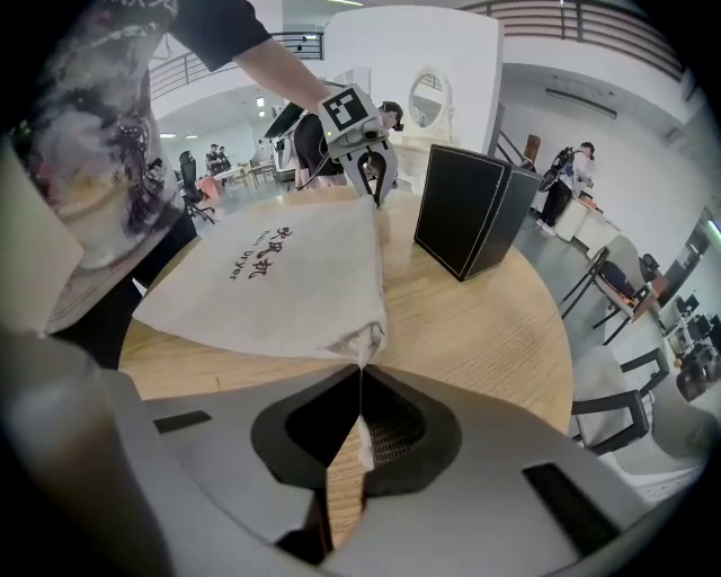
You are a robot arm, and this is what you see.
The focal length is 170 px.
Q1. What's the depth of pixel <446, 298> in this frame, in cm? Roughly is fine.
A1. 15

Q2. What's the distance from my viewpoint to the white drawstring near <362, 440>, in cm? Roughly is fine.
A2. 10

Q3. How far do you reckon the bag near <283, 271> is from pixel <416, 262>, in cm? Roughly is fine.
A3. 15

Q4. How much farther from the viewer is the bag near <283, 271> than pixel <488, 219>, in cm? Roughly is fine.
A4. 5

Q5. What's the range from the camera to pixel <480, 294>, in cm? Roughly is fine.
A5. 16

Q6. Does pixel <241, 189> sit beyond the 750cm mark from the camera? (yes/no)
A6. No.

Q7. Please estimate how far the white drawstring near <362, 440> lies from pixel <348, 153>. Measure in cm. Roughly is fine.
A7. 37

